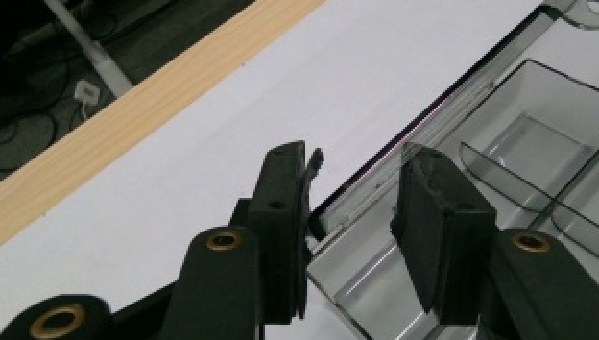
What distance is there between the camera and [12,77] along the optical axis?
1.378 m

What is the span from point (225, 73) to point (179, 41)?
51.67 inches

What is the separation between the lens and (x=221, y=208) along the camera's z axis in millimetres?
294

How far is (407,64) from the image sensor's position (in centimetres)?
32.5

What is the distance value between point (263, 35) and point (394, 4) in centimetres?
13.5

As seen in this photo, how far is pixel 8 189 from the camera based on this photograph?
396 millimetres

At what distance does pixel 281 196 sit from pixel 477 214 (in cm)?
3.8

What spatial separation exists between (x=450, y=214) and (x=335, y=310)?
17.3 cm

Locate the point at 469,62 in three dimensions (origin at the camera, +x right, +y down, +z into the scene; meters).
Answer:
(0.130, -0.082, 0.311)

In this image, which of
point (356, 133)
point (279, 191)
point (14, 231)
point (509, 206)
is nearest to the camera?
point (279, 191)

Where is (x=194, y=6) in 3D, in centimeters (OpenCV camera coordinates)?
(-41.8, -65.8, 171.1)

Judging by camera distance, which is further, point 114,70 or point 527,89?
point 114,70

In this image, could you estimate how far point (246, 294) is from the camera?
6.2cm

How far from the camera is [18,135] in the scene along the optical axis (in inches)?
59.07

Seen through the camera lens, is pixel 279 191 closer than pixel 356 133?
Yes

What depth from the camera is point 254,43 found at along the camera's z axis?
0.427 metres

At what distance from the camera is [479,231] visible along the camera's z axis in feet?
0.248
